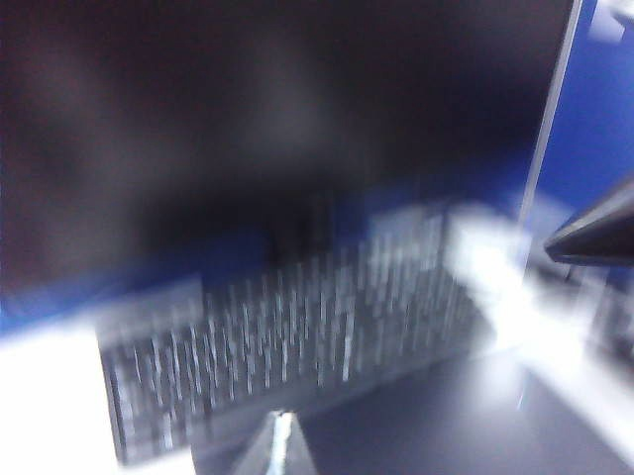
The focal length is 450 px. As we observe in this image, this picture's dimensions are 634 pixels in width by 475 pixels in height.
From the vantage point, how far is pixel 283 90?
1.310 feet

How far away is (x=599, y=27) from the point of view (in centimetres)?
67.5

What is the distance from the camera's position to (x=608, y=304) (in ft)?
1.957

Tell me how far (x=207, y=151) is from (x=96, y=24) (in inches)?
4.89

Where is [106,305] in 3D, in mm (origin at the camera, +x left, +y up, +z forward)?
(276, -84, 570)

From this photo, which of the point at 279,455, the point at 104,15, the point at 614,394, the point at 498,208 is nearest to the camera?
the point at 279,455

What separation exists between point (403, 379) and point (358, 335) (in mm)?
74

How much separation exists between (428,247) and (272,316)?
23.5 cm

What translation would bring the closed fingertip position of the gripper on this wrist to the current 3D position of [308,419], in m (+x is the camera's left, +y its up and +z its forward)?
(0.007, -0.133, 0.333)

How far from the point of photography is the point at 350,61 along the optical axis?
413mm

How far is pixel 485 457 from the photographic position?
0.397 m

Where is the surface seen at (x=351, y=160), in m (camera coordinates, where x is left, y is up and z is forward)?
(-0.027, 0.082, 0.472)

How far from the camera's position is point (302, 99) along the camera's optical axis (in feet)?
1.350

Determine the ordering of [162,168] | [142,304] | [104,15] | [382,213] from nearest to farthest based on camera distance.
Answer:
[104,15] → [162,168] → [142,304] → [382,213]

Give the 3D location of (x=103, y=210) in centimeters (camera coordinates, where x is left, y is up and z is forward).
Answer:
(19.0, 2.4, 38.8)

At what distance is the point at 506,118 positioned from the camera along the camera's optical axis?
0.535 metres

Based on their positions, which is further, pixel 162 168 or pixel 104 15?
pixel 162 168

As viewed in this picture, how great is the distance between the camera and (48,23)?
0.989 ft

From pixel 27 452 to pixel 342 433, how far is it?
11.82 inches

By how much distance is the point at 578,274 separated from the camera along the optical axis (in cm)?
62.7

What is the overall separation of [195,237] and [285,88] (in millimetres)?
166

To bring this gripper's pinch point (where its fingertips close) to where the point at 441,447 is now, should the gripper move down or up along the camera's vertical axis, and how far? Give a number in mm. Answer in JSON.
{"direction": "down", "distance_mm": 149}

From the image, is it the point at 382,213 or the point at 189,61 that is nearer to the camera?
the point at 189,61

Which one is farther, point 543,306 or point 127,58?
point 543,306

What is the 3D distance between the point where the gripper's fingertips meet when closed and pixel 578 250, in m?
0.188

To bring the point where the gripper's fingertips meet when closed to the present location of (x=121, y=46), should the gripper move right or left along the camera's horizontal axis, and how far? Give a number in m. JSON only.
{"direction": "left", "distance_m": 0.139}

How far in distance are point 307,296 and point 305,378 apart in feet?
0.344
